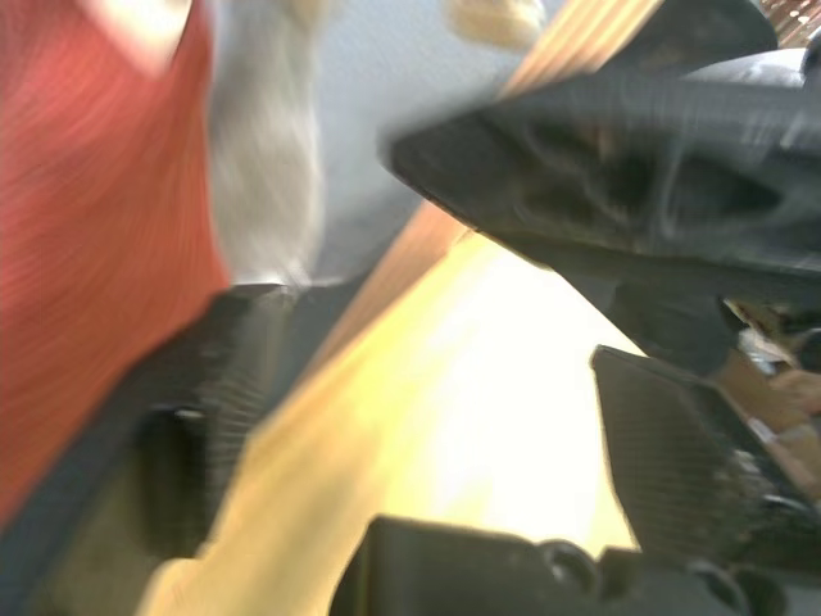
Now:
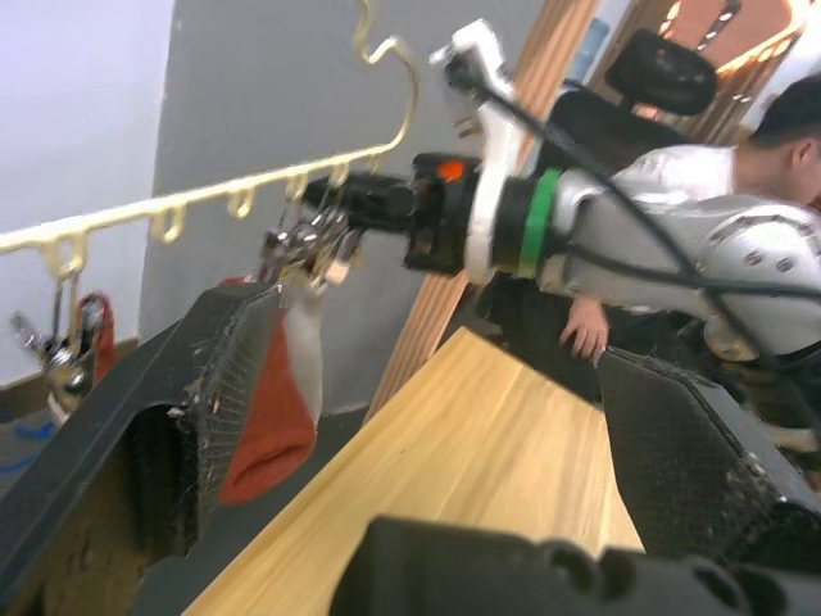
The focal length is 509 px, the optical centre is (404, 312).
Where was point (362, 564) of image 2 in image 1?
on the gripper
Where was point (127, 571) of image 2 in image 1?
on the gripper
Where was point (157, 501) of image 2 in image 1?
on the gripper
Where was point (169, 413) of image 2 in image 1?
on the gripper
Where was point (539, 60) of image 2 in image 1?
out of view
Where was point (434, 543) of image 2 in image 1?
on the gripper
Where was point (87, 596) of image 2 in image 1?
on the gripper
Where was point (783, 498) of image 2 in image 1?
on the gripper
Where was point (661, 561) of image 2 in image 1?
on the gripper
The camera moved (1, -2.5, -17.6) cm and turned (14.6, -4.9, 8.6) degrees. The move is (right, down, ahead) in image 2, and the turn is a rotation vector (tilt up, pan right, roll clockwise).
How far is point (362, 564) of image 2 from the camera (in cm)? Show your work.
Same point in image 1: it moves with the camera, so can't triangulate
Estimated depth ≈ 4.8 cm
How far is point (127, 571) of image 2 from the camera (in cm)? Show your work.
Same point in image 1: it moves with the camera, so can't triangulate
Estimated depth ≈ 6.5 cm
